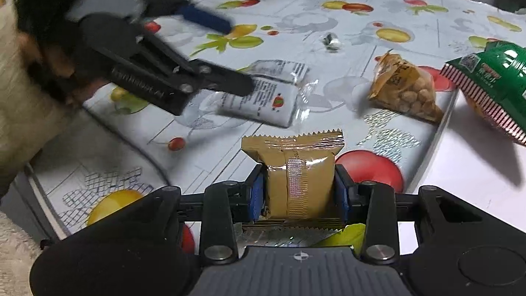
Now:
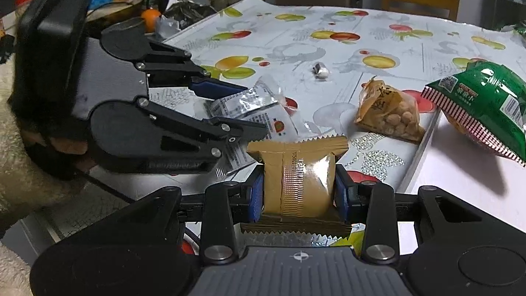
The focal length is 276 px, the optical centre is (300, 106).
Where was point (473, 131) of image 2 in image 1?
[493, 115]
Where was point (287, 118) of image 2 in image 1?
[296, 91]
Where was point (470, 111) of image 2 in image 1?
[492, 94]
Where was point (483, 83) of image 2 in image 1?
[506, 65]
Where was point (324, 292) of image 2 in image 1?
on the gripper
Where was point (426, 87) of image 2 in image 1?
[446, 64]
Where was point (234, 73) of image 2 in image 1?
[242, 42]
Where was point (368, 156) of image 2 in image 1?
[382, 135]
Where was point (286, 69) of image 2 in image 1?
[296, 39]
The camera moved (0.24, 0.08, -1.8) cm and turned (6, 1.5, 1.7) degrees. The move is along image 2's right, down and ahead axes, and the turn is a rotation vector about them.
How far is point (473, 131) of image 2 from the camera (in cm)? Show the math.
Same point in image 1: (493, 115)
Lens distortion: too large to triangulate
Estimated depth: about 20.5 cm
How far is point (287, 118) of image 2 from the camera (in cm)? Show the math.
Same point in image 1: (296, 91)
Lens distortion: small
Corrected for the turn = (296, 91) rotated by (-6, -1.5, -1.7) degrees = (289, 120)
Disparity in x = 289 - 287 = 2 px, too small to triangulate
Estimated depth: about 23.7 cm
